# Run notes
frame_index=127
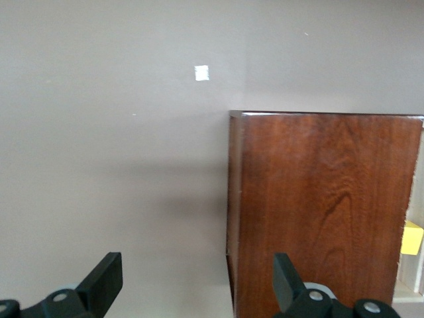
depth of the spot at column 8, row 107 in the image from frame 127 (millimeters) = 526
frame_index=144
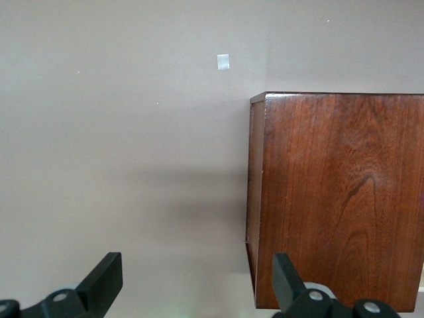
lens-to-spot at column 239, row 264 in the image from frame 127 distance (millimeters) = 386
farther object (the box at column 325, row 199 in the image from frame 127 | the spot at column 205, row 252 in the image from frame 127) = spot at column 205, row 252 in the image from frame 127
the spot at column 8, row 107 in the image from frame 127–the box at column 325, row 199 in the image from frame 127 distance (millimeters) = 629
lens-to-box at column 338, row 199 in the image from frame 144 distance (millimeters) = 374
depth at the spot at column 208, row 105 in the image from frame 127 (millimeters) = 541
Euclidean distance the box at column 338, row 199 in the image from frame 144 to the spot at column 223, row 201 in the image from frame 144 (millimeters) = 277
